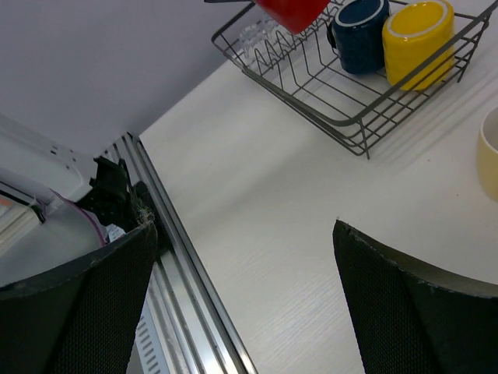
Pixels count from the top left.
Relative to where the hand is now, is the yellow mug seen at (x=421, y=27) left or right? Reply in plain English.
Looks like right.
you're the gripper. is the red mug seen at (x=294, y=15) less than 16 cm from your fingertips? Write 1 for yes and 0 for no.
0
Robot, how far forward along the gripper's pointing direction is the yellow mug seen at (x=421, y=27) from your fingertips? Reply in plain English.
It's 32.2 cm.
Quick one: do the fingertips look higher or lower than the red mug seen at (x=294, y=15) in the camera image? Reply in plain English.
In the camera image, the fingertips appear lower than the red mug seen at (x=294, y=15).
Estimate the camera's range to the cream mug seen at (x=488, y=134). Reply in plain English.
About 30.8 cm from the camera.
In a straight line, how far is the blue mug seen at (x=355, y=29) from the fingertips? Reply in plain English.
About 41.6 cm.
